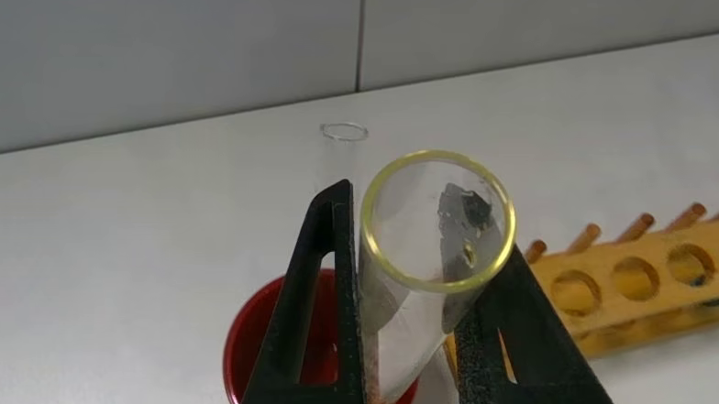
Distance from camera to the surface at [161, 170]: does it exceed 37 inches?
Nope.
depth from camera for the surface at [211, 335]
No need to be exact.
Approximately 13 inches.
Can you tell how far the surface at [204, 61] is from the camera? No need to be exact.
Approximately 15 inches.
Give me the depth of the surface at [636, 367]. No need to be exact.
Approximately 14 inches.
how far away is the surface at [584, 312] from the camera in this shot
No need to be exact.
Approximately 11 inches.
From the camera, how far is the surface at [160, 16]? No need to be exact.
Approximately 13 inches.
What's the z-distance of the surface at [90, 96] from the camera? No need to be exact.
Approximately 15 inches.
